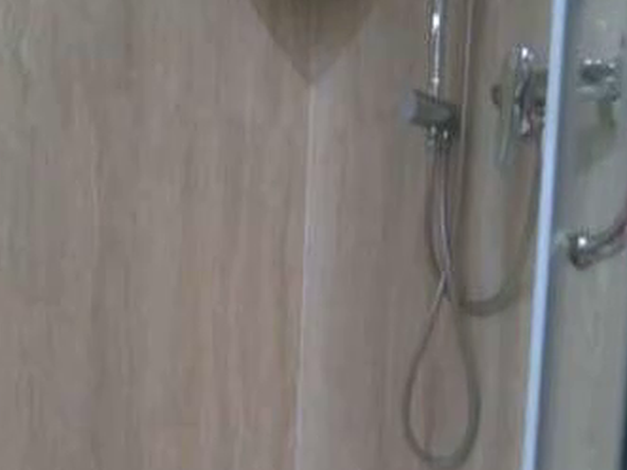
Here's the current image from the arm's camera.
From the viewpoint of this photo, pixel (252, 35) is 116.7 cm away.
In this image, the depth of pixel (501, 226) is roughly 93.2 cm.
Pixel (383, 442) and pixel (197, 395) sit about 34.5 cm from each other.
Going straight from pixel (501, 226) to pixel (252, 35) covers 52.8 cm.
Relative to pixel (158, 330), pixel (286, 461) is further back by 16.8 cm.
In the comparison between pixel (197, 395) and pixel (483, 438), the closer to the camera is pixel (483, 438).
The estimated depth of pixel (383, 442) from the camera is 110.5 cm.
